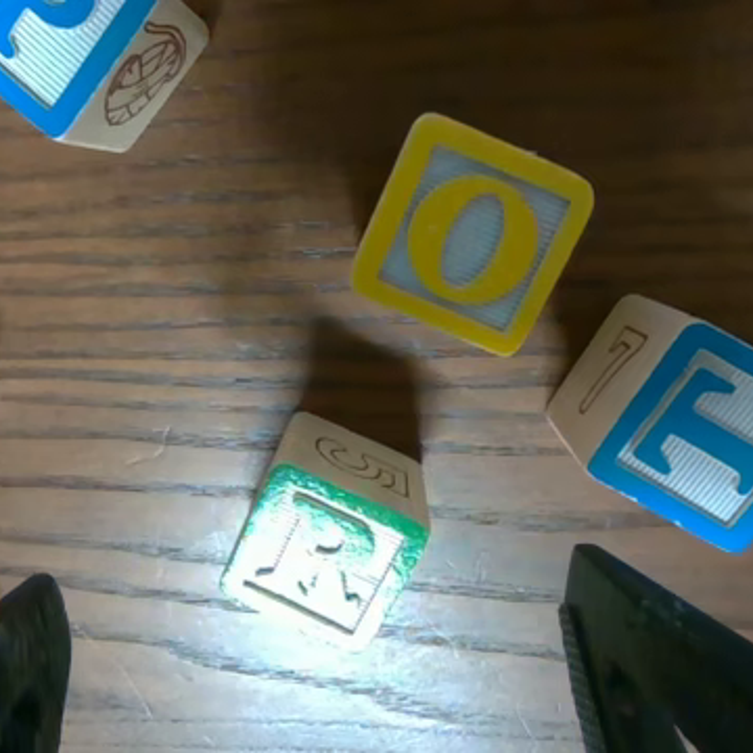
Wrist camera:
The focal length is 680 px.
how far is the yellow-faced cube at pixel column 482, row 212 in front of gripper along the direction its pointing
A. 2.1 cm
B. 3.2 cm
B. 3.2 cm
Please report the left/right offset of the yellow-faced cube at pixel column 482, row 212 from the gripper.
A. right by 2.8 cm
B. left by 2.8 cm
A. right by 2.8 cm
